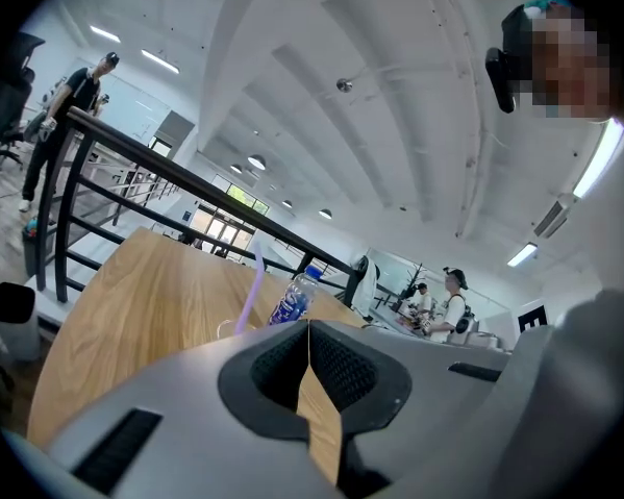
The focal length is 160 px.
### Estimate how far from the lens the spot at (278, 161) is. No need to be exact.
It's roughly 560 cm from the lens.

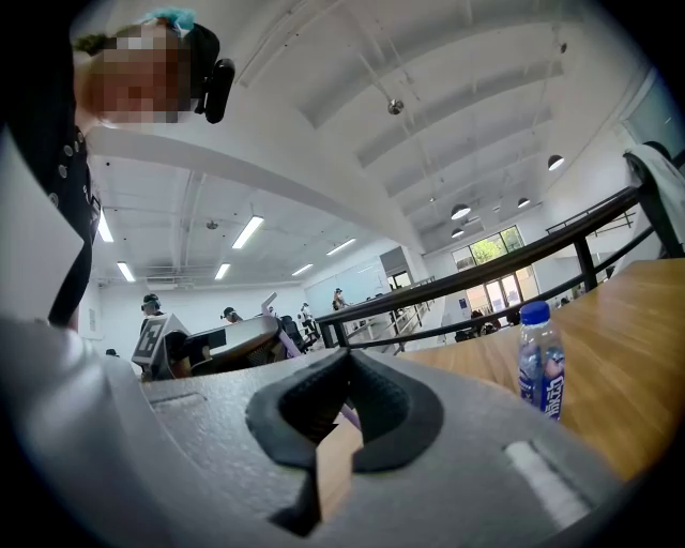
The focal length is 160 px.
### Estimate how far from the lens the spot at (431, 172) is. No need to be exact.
It's roughly 367 cm from the lens.

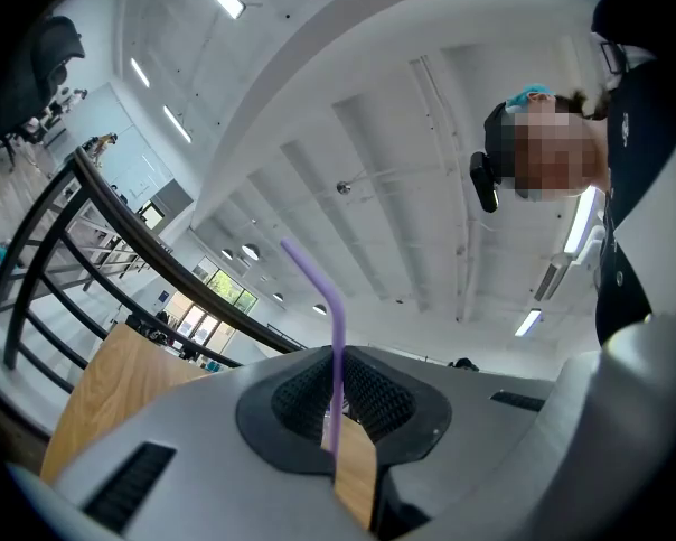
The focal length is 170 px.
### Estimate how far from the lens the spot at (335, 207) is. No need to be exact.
It's roughly 375 cm from the lens.

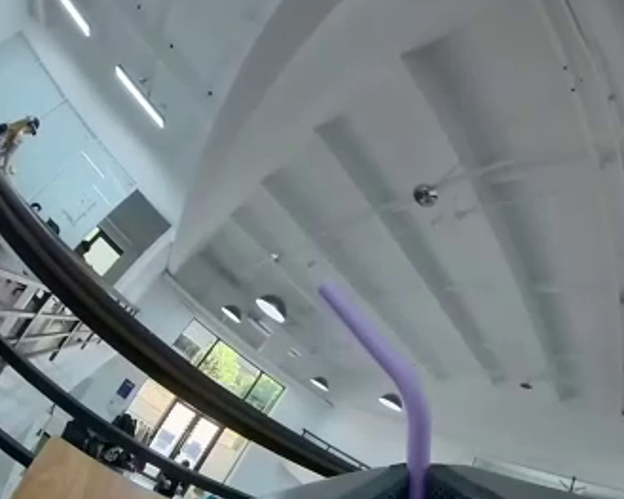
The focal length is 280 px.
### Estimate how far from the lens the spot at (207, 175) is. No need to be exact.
It's roughly 268 cm from the lens.

